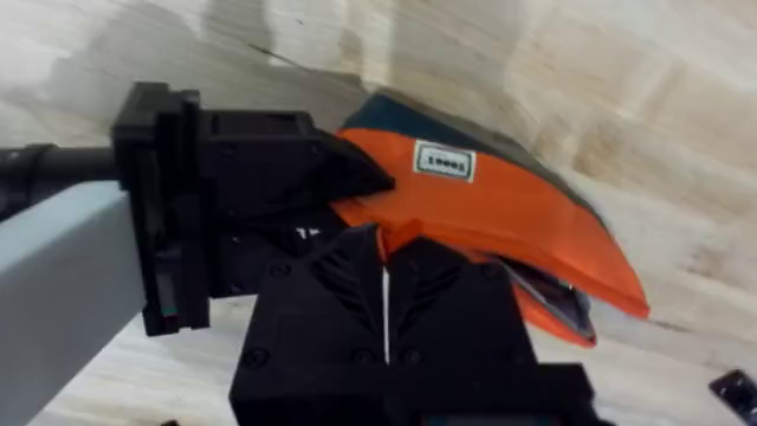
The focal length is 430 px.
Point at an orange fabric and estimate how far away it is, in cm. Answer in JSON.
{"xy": [503, 214], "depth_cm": 24.4}
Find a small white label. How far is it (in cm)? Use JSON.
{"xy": [447, 161], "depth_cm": 25.4}
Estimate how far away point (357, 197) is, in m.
0.226
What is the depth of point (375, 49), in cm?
26.5
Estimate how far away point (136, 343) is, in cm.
38.2
